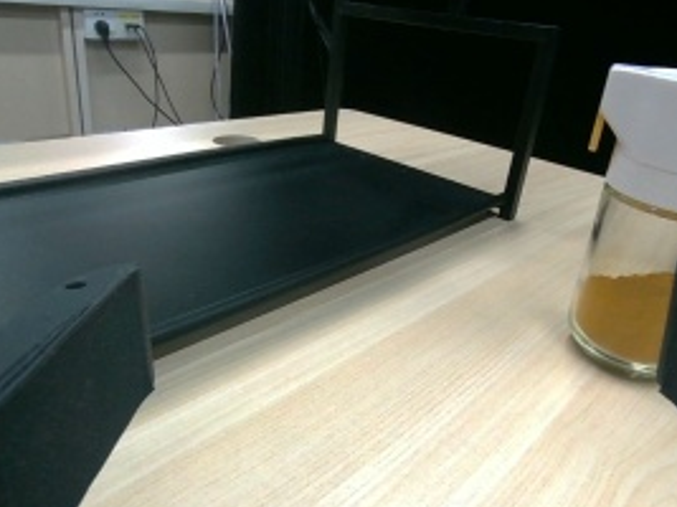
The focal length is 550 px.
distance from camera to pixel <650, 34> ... 40.3 inches.
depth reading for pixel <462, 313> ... 11.7 inches.
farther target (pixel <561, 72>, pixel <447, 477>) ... Pixel <561, 72>.
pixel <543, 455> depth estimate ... 8.1 inches.
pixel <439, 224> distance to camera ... 14.6 inches.
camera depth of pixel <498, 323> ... 11.4 inches.
